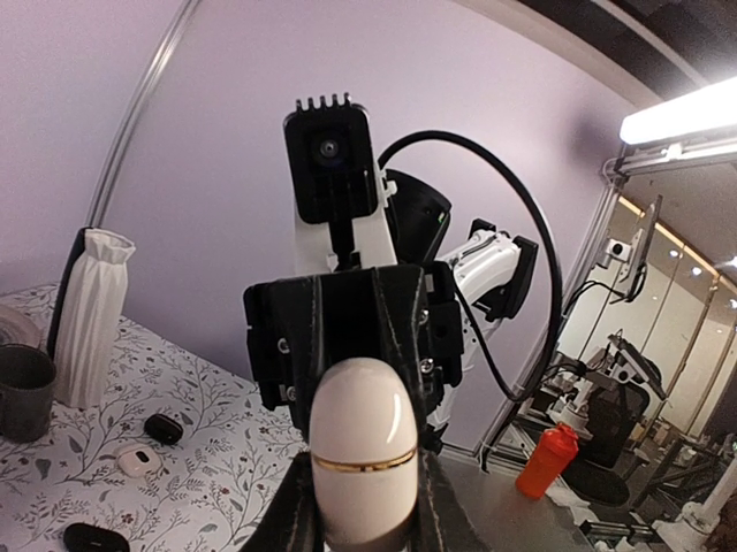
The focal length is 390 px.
1. What's the distance to the surface at (279, 409) from the camera position (m)? Leave out the unit.
0.696
2. Estimate how far from the lens the surface at (500, 56) is. In m, please. Leave out the unit.
0.723
3. How far does the camera sit from the surface at (173, 324) (m)? Leave out the unit.
0.786
4. Report the depth value at the surface at (504, 144). In m, please. Leave out the unit.
0.743
5. How big is the depth gap between the surface at (242, 59) and the surface at (89, 497) (m)? Leave out the unit.
0.423
6. Estimate how far from the lens the surface at (518, 170) is. In m, please. Leave out the unit.
0.749
